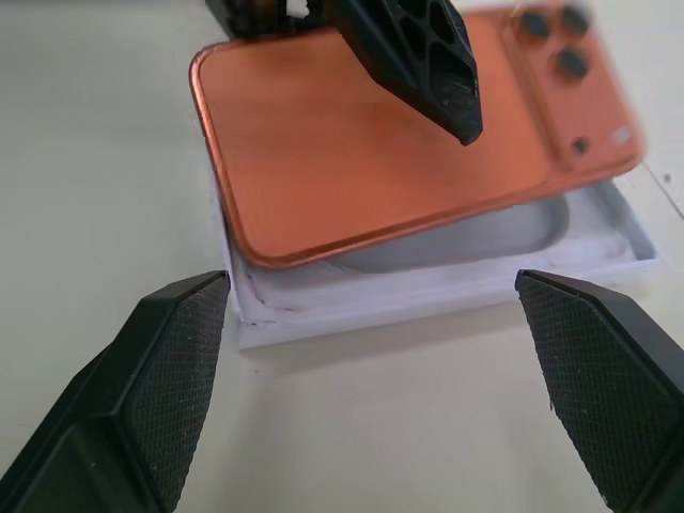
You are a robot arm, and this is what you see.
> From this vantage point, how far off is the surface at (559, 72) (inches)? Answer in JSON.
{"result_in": 6.2}
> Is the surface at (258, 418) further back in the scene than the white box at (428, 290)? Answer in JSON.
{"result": false}
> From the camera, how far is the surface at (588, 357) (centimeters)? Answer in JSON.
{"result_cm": 7.3}
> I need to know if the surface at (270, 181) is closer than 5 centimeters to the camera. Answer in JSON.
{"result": false}
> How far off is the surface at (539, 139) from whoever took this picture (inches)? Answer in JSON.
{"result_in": 6.0}
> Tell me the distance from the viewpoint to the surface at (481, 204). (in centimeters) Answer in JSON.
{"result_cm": 13.9}
